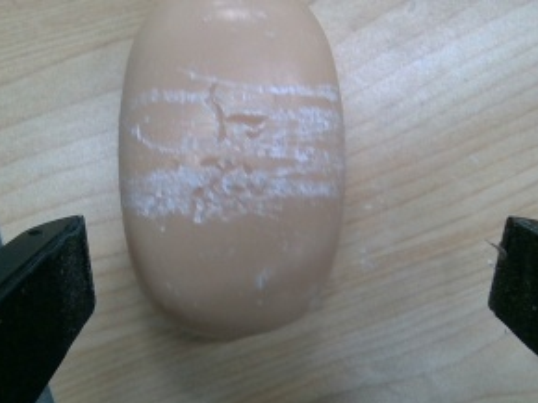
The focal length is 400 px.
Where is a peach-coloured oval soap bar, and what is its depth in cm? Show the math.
Pixel: (230, 175)
Endpoints: (119, 169), (344, 169)
Apparent span = 344 − 119 = 225 px
Physical span ≈ 5.5 cm
Depth = focal length × physical span ÷ apparent span = 400 × 5.5 ÷ 225 = 9.8 cm
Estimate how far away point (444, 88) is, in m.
0.12
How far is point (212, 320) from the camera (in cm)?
9.8
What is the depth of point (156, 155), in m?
0.09
